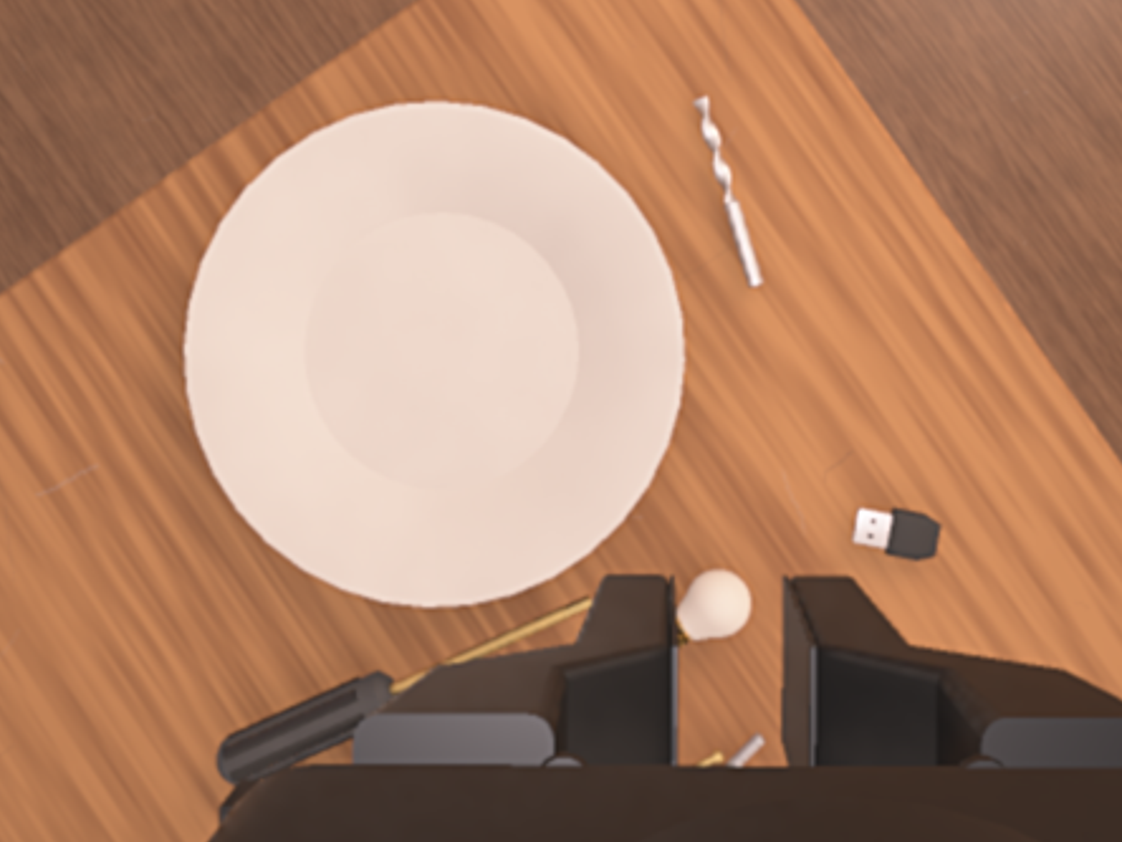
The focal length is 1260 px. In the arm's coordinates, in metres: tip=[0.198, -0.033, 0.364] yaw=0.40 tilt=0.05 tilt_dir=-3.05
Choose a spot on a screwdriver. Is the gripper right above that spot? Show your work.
Screwdriver: pixel (342, 711)
Where the gripper would land: (720, 406)
Gap right in the picture: about -0.132 m
Gap up in the picture: about -0.108 m
Picture right, in the arm's axes = (cos(yaw), sin(yaw)) = (cos(0.40), sin(0.40)) = (0.921, 0.389)
Picture up, in the arm's axes = (-sin(yaw), cos(yaw)) = (-0.389, 0.921)
Move = gap right * picture right + gap up * picture up = -0.132 * (0.921, 0.389) + (-0.108) * (-0.389, 0.921) = (-0.080, -0.151) m
Goal = tip + move = (0.198, -0.033) + (-0.080, -0.151) = (0.118, -0.184) m
Length of the move = sqrt((-0.080)^2 + (-0.151)^2) = 0.171 m
Lined up (within 0.02 m)? 0.171 >= 0.02, so no
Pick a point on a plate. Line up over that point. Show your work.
Plate: pixel (433, 355)
Where the gripper would land: (720, 406)
Gap right in the picture: about -0.106 m
Gap up in the picture: about 0.017 m
Picture right, in the arm's axes = (cos(yaw), sin(yaw)) = (cos(0.40), sin(0.40)) = (0.921, 0.389)
Picture up, in the arm's axes = (-sin(yaw), cos(yaw)) = (-0.389, 0.921)
Move = gap right * picture right + gap up * picture up = -0.106 * (0.921, 0.389) + 0.017 * (-0.389, 0.921) = (-0.104, -0.026) m
Goal = tip + move = (0.198, -0.033) + (-0.104, -0.026) = (0.094, -0.059) m
Length of the move = sqrt((-0.104)^2 + (-0.026)^2) = 0.107 m
Lined up before moving (within 0.02 m)? 0.107 >= 0.02, so no
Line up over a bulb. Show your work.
Bulb: pixel (713, 608)
Where the gripper would land: (720, 406)
Gap right in the picture: about -0.001 m
Gap up in the picture: about -0.067 m
Picture right, in the arm's axes = (cos(yaw), sin(yaw)) = (cos(0.40), sin(0.40)) = (0.921, 0.389)
Picture up, in the arm's axes = (-sin(yaw), cos(yaw)) = (-0.389, 0.921)
Move = gap right * picture right + gap up * picture up = -0.001 * (0.921, 0.389) + (-0.067) * (-0.389, 0.921) = (0.025, -0.062) m
Goal = tip + move = (0.198, -0.033) + (0.025, -0.062) = (0.223, -0.095) m
Length of the move = sqrt(0.025^2 + (-0.062)^2) = 0.067 m
Lined up before moving (within 0.02 m)? 0.067 >= 0.02, so no
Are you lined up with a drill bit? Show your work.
Drill bit: pixel (731, 201)
Where the gripper would land: (720, 406)
Gap right in the picture: about 0.003 m
Gap up in the picture: about 0.075 m
Picture right, in the arm's axes = (cos(yaw), sin(yaw)) = (cos(0.40), sin(0.40)) = (0.921, 0.389)
Picture up, in the arm's axes = (-sin(yaw), cos(yaw)) = (-0.389, 0.921)
Move = gap right * picture right + gap up * picture up = 0.003 * (0.921, 0.389) + 0.075 * (-0.389, 0.921) = (-0.026, 0.070) m
Goal = tip + move = (0.198, -0.033) + (-0.026, 0.070) = (0.172, 0.037) m
Length of the move = sqrt((-0.026)^2 + 0.070^2) = 0.075 m
Lined up (within 0.02 m)? 0.075 >= 0.02, so no
